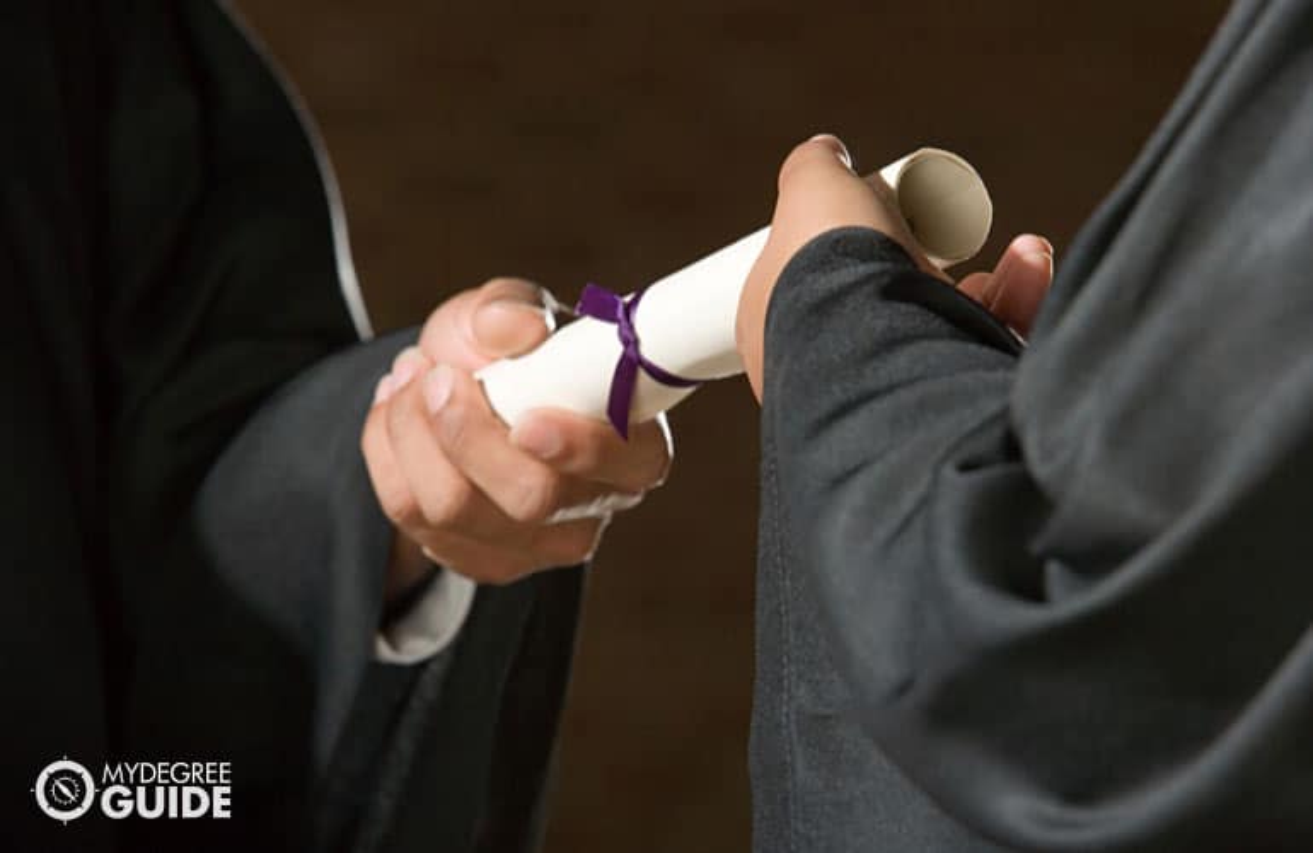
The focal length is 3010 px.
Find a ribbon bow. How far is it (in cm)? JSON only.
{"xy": [628, 352], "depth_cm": 137.4}
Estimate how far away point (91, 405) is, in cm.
167.8
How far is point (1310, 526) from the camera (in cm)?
99.2
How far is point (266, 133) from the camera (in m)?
1.793
